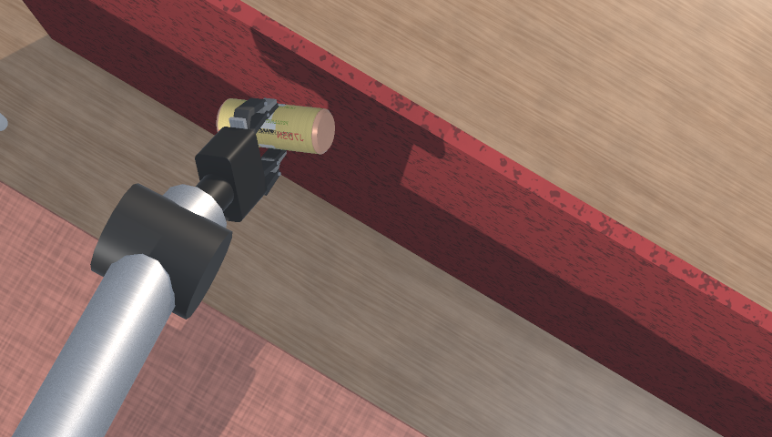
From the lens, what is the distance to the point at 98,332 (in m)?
1.843

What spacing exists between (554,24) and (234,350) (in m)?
1.196

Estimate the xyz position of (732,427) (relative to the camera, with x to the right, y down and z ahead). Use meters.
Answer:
(0.566, 0.341, 2.987)

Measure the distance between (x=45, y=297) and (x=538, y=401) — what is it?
3.723 feet

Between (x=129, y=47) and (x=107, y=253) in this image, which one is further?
(x=129, y=47)

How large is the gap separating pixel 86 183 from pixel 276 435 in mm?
1062

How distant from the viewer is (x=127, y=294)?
73.67 inches

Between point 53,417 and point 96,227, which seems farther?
point 96,227

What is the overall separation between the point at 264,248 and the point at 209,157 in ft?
3.924

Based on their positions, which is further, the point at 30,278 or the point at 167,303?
the point at 30,278

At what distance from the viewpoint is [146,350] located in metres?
1.873

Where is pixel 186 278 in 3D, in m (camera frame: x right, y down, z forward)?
(-0.207, 0.062, 1.897)

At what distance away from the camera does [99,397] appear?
181.4cm

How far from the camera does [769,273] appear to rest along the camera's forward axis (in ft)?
10.545

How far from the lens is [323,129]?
2.111 metres

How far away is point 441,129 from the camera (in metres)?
2.041

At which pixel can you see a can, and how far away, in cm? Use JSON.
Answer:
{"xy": [289, 127], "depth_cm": 210.7}

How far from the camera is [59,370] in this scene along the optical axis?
182.3 cm
